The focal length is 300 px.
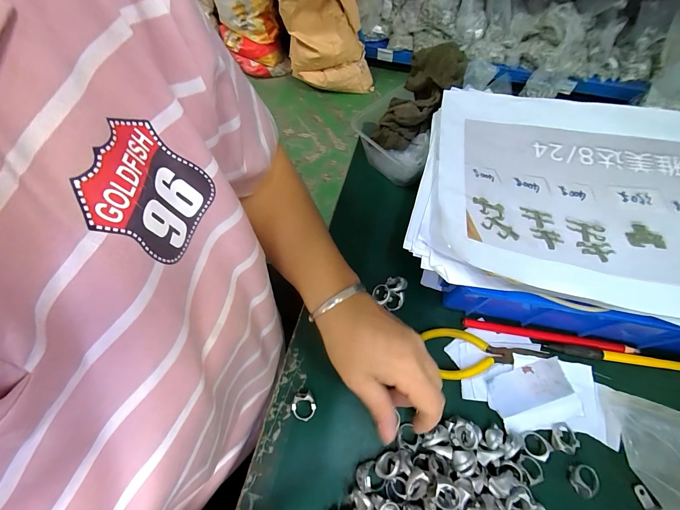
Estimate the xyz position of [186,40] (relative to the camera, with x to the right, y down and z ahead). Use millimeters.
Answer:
(-73, -102, 143)

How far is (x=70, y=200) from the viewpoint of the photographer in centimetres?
11.6

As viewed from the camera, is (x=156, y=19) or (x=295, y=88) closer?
(x=156, y=19)

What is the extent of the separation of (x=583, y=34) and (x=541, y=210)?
1.577m

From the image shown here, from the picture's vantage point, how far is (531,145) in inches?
10.98

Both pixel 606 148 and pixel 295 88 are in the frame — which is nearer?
pixel 606 148

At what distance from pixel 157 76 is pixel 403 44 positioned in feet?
6.096

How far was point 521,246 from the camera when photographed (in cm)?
22.6

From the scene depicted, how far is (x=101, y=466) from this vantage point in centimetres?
15.9

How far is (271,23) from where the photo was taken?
169.6 cm

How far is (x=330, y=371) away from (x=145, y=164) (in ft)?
0.766

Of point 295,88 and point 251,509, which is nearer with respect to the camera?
point 251,509

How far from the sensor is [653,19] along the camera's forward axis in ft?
3.599

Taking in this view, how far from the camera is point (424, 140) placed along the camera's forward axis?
0.355 metres

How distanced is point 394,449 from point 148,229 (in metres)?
0.256

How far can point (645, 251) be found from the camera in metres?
0.230

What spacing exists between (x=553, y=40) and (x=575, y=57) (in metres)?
0.125

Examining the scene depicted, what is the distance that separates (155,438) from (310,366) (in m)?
0.148

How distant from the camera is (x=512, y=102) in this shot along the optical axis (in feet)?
0.976

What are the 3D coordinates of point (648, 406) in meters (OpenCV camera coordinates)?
(0.261, 0.129, 0.255)

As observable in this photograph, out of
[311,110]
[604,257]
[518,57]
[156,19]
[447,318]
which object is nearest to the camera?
[156,19]

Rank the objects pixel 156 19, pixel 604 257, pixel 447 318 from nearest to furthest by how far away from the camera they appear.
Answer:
1. pixel 156 19
2. pixel 604 257
3. pixel 447 318

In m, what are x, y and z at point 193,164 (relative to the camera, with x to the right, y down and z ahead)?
(-0.078, -0.048, 0.161)
